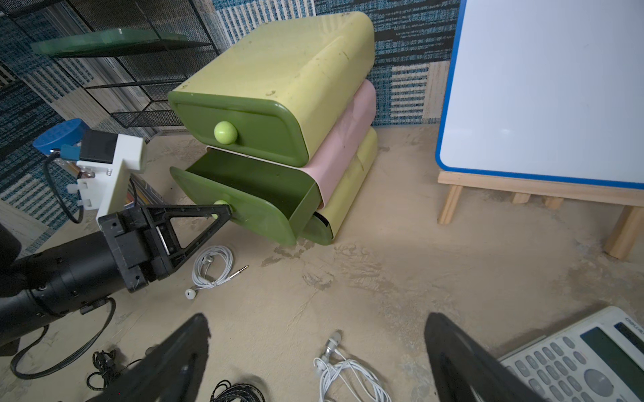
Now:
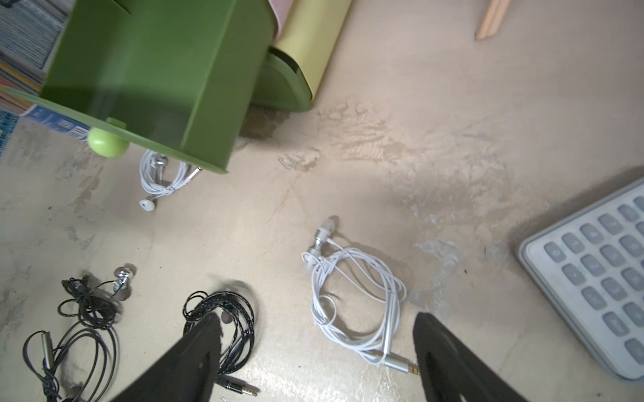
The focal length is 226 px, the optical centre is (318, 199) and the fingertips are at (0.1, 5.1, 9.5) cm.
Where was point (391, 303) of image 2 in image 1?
out of view
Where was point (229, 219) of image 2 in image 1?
[257, 319]
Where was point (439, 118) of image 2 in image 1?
[416, 270]
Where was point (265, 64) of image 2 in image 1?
[310, 220]
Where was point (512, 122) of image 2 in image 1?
[462, 282]
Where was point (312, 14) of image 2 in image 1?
[340, 195]
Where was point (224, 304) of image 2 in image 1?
[245, 396]
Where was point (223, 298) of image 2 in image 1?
[244, 390]
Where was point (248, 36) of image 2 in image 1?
[307, 207]
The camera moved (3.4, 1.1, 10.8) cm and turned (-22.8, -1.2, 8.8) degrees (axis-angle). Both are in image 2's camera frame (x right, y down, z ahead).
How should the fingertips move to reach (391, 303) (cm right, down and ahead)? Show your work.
Match in image 1: out of view, so can't triangulate
Depth by eye: about 17.8 cm
Right of the camera: about 5.8 cm
Down from the camera: about 7.7 cm
Offset = (right, down, depth) - fingertips = (5.8, 7.7, 17.8) - (0.1, 5.1, 9.5) = (5.7, 2.6, 8.3) cm
If I closed now, would that point be between the fingertips? no
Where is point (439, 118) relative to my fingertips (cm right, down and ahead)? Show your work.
Match in image 1: (416, 270)
Lens distortion: small, but non-square pixels can throw off triangulation
Depth by eye: about 20.6 cm
Right of the camera: about 11.1 cm
Down from the camera: about -6.8 cm
Offset = (right, down, depth) - fingertips = (11.1, -6.8, 20.6) - (0.1, 5.1, 9.5) = (11.0, -11.9, 11.1) cm
If I closed now, would that point be between the fingertips? no
